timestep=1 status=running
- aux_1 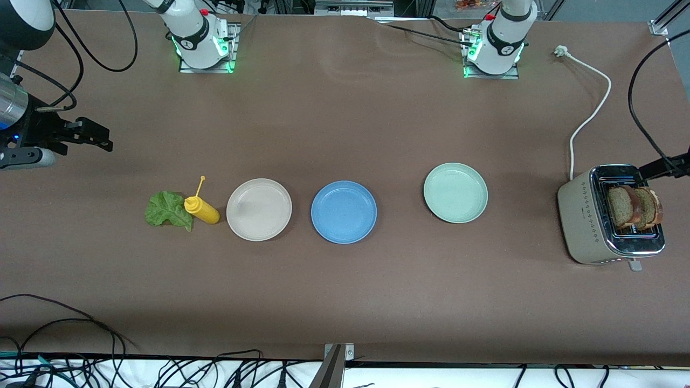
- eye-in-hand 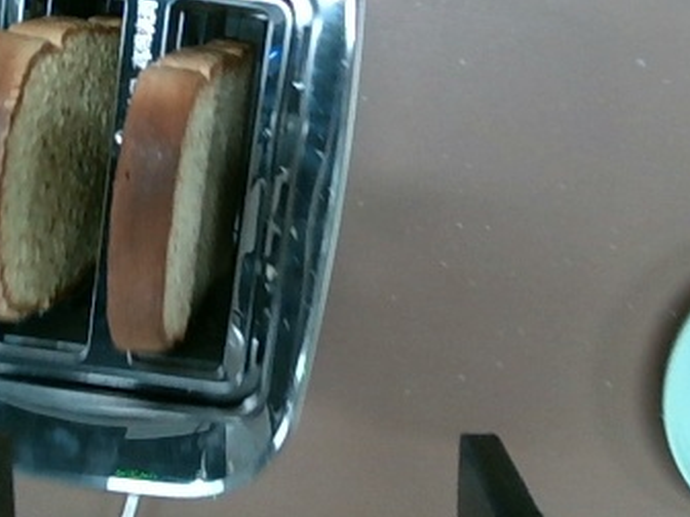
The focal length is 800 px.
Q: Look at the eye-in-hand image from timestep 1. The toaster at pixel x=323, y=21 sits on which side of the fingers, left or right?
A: right
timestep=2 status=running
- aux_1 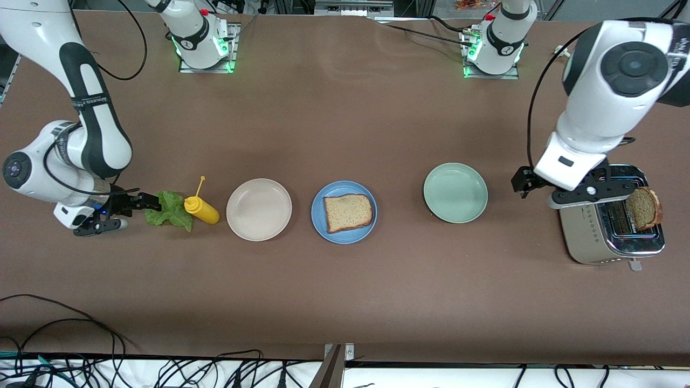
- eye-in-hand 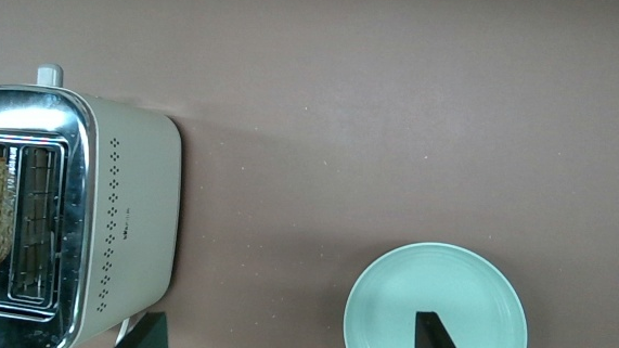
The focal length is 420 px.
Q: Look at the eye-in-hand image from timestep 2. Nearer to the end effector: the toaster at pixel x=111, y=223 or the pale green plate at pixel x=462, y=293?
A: the toaster
